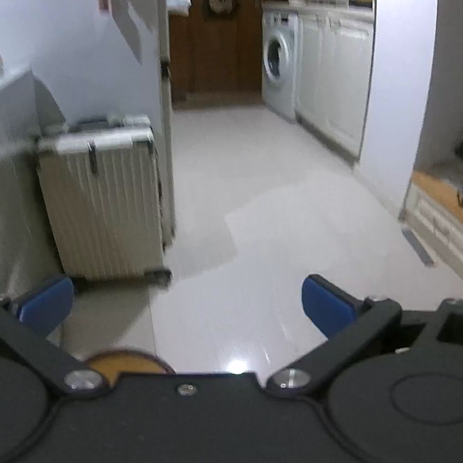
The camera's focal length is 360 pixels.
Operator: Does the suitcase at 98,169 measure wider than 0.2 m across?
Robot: Yes.
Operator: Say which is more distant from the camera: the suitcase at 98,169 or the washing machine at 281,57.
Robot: The washing machine.
